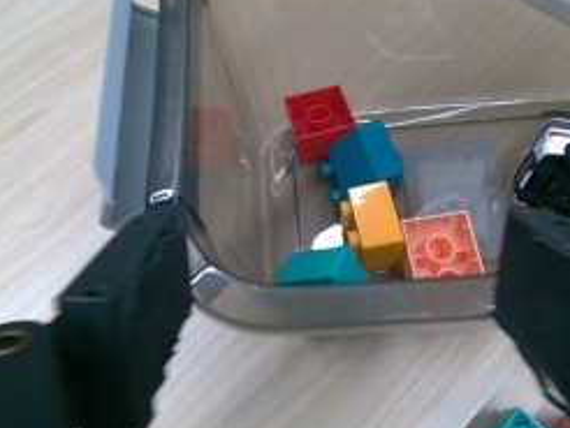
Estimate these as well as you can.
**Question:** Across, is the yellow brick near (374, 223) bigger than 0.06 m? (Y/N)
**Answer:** N

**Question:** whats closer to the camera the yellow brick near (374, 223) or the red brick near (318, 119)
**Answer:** yellow brick

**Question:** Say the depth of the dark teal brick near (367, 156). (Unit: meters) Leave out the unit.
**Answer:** 0.244

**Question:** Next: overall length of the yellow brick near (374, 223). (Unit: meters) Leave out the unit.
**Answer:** 0.041

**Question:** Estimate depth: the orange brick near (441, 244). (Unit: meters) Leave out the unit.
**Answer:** 0.234

